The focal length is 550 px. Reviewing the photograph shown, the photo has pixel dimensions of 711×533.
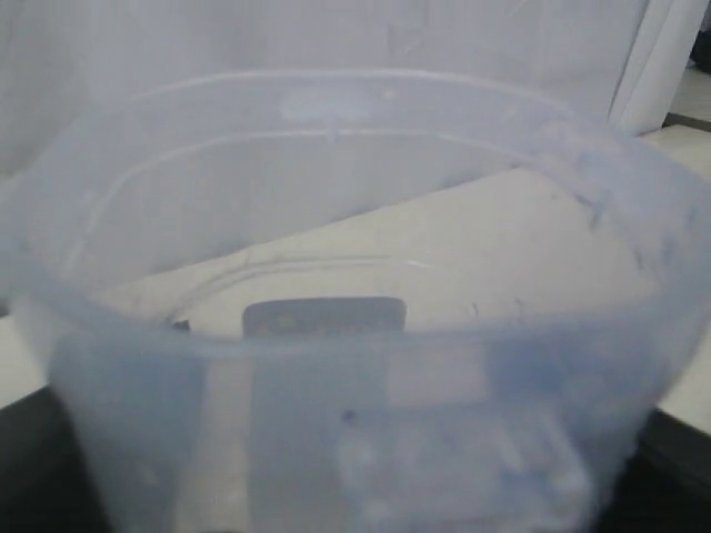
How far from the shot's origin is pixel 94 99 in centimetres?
37.0

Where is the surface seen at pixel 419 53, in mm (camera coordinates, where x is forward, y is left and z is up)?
(527, -63, 180)

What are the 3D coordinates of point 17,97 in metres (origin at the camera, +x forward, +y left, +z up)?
(0.341, 0.208, 0.089)

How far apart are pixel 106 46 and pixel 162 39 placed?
0.038 metres

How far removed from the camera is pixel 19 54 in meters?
0.333

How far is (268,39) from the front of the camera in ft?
1.411

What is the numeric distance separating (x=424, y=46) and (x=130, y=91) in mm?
279

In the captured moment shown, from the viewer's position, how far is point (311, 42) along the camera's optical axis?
0.455 metres

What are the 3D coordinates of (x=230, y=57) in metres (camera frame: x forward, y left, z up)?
(0.417, 0.093, 0.140)

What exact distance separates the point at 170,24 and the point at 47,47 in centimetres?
8.0

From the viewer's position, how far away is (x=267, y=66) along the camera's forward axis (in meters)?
0.440

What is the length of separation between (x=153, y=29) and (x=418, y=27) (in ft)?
0.809

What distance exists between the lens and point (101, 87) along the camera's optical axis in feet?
1.211

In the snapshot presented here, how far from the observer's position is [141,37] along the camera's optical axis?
0.372m

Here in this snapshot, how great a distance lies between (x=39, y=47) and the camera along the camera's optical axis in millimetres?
338

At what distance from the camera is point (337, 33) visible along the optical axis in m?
0.466

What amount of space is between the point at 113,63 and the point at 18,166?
0.297ft
